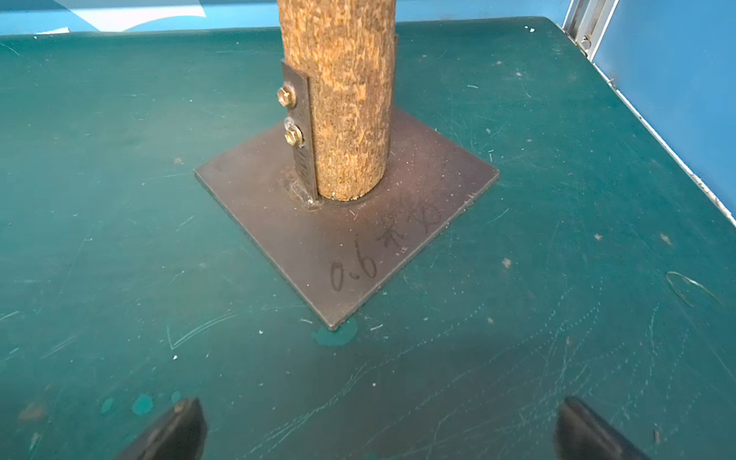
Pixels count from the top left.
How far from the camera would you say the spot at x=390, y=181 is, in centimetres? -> 25.2 cm.
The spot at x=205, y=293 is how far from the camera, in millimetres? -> 199 mm.
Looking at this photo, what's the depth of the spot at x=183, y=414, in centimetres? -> 9.7 cm.
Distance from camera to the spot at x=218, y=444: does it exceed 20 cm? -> No.
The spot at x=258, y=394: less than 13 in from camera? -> Yes.
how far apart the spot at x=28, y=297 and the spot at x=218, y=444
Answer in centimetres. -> 13.1 cm.
